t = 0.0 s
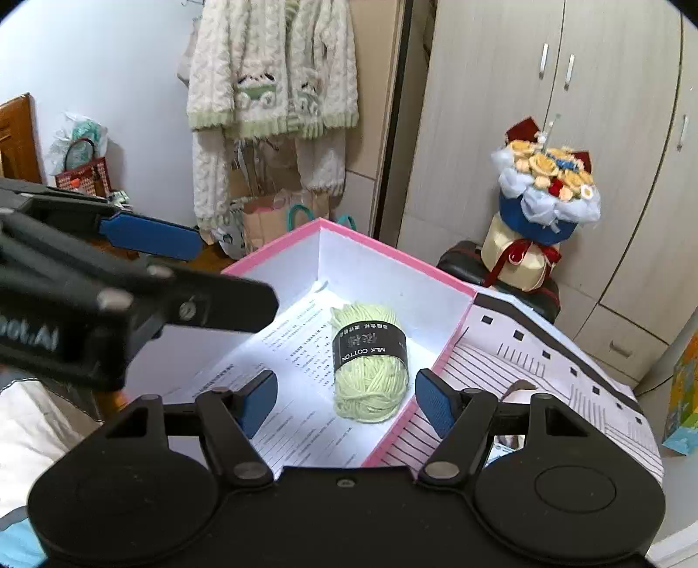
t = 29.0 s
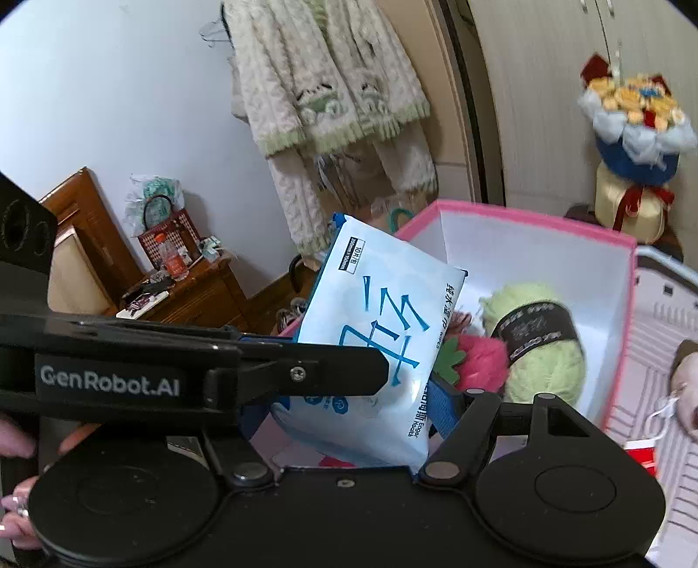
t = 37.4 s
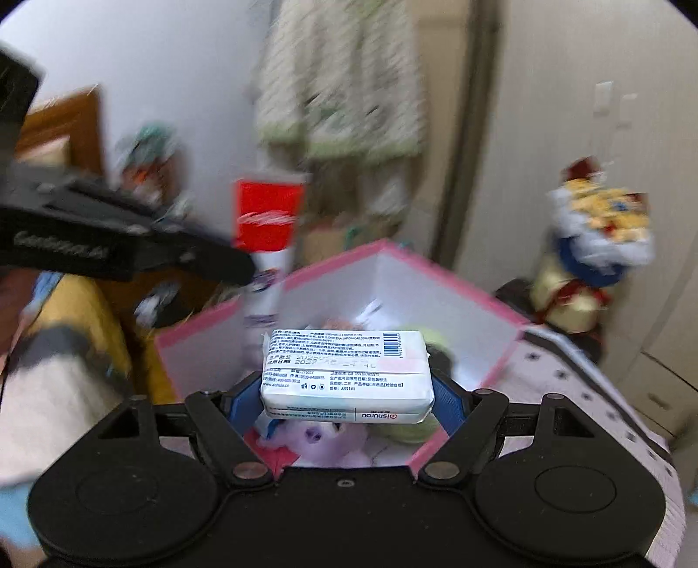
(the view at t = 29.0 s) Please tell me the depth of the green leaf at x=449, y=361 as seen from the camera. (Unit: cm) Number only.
20.4
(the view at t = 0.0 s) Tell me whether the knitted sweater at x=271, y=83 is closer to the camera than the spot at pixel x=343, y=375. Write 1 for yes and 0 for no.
0
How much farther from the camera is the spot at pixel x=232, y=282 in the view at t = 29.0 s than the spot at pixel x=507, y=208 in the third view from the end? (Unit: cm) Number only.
47.8
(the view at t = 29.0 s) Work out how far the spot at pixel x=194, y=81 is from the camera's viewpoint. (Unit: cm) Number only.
101.4
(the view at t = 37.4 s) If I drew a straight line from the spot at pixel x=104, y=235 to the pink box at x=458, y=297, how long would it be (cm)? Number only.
33.1
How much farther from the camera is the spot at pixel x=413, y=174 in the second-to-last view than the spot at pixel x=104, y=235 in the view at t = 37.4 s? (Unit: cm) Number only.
101.2
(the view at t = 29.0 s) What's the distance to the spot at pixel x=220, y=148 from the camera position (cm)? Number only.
121.8
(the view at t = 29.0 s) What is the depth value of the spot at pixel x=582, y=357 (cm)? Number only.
18.0
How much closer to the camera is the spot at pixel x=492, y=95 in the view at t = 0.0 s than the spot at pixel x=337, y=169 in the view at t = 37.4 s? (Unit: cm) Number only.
67.4
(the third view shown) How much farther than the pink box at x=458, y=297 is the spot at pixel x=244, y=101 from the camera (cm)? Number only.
86.6
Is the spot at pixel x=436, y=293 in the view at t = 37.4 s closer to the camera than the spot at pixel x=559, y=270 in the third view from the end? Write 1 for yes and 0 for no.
1
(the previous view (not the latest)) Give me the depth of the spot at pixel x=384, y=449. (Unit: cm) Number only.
12.2
